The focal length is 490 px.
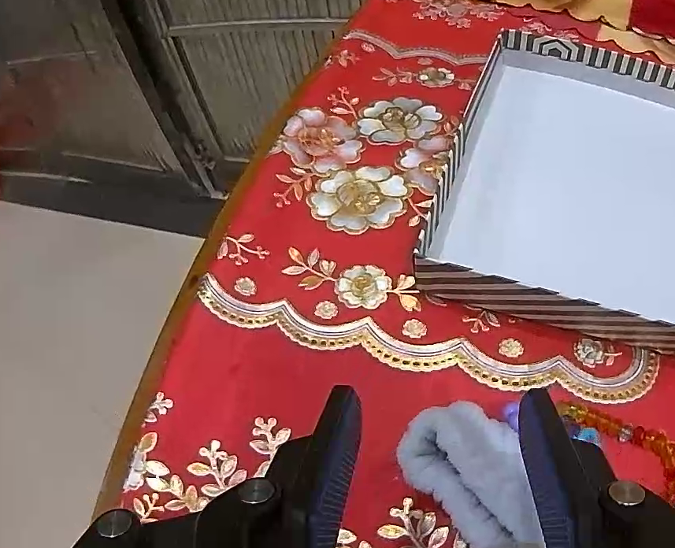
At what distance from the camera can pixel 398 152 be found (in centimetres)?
32.3

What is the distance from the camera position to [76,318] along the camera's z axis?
1368mm

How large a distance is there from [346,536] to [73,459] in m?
1.259

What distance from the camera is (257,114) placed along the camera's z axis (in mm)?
1154

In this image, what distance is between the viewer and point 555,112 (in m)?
0.317

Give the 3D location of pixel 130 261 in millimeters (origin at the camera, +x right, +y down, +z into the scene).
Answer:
(-653, -41, 1424)

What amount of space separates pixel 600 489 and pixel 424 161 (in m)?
0.268

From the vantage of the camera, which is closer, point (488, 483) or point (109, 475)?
point (488, 483)

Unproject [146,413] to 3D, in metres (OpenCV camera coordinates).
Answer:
(-0.107, 0.074, 0.244)

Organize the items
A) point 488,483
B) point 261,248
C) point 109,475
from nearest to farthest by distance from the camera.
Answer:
point 488,483 → point 109,475 → point 261,248

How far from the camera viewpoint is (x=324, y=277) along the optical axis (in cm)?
28.0

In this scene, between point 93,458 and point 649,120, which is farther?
point 93,458

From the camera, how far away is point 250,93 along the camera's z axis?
1.096 metres

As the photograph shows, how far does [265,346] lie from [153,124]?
1.145 m

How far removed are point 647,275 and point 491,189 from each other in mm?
110

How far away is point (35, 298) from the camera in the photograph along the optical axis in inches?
56.89

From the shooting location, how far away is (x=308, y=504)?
0.081 metres
